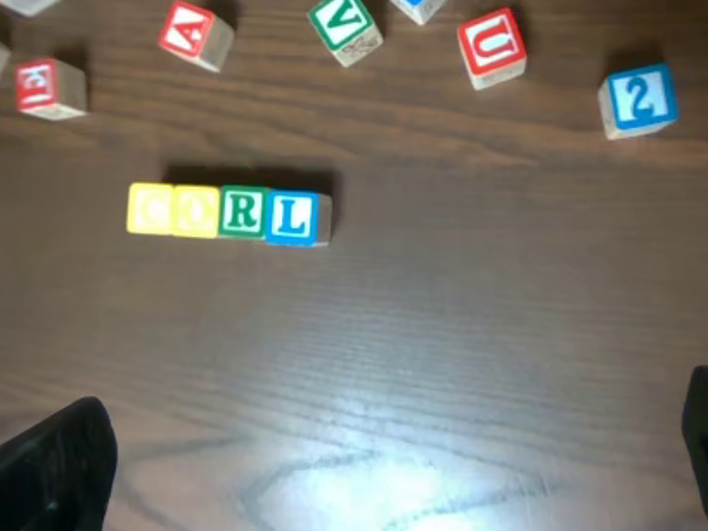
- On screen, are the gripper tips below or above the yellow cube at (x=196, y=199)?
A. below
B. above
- A. below
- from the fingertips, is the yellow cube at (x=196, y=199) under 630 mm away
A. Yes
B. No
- A. Yes
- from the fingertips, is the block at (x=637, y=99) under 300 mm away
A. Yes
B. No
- A. Yes
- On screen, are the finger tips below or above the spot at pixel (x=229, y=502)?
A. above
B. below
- A. above
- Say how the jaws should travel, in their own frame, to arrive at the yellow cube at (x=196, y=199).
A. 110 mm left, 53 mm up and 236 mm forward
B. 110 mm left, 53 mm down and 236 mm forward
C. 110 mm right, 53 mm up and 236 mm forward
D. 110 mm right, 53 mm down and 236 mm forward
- B. 110 mm left, 53 mm down and 236 mm forward
